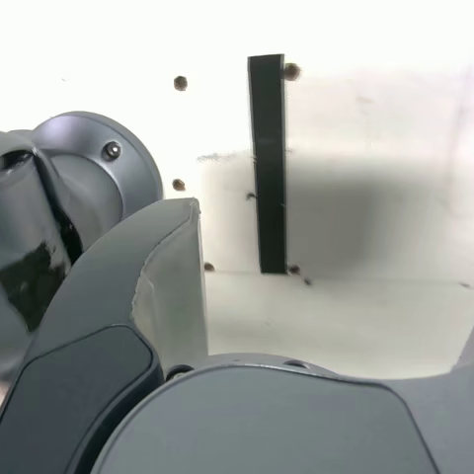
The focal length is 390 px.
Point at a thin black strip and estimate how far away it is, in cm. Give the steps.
Location: (268, 163)
Edge pixels: (266, 55), (269, 274)
Span in pixels = √((269 - 266)² + (274 - 55)²) = 219 px
Real span ≈ 14.8 cm
Distance = focal length × real span / span in pixels = 390 × 14.8 / 219 = 26.4 cm
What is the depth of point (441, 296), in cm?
26.4
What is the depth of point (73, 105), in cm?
25.3
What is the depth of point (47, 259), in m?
0.192
